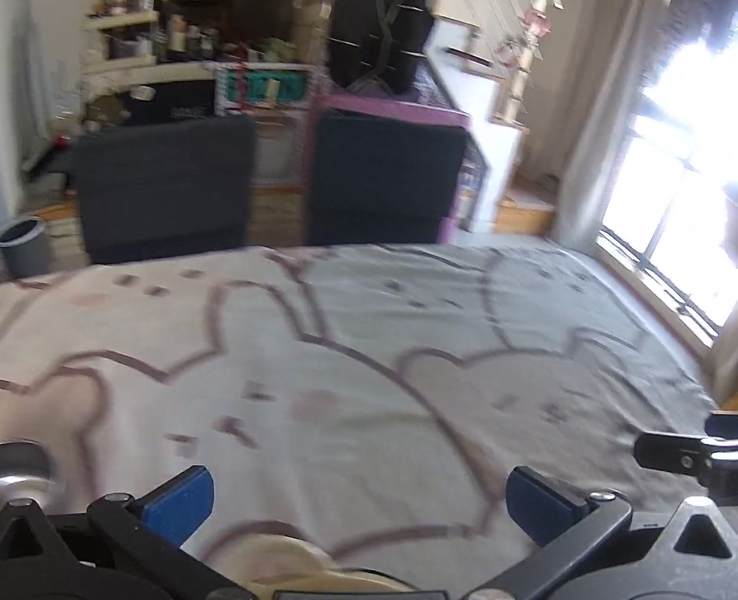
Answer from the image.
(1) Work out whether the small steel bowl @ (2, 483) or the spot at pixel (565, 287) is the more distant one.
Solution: The spot at pixel (565, 287).
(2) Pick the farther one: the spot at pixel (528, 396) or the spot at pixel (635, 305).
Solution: The spot at pixel (635, 305).
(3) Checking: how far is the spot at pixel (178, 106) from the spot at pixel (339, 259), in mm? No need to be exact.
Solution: 1629 mm.
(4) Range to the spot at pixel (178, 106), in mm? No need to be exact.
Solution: 1758 mm.
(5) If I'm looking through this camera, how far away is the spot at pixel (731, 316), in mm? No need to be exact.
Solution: 1826 mm.
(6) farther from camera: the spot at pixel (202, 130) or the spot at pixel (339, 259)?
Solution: The spot at pixel (202, 130).
